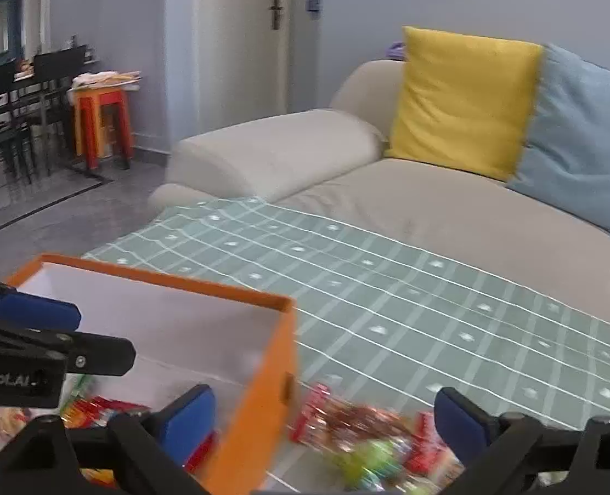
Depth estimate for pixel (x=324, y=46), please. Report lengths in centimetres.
155.6 centimetres

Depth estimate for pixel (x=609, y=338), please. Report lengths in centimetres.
45.2 centimetres

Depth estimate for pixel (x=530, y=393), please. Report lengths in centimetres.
37.3 centimetres

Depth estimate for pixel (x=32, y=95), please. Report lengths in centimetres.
239.4 centimetres

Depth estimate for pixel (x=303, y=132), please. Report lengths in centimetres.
106.5 centimetres

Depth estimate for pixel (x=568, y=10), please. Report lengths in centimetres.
92.9 centimetres

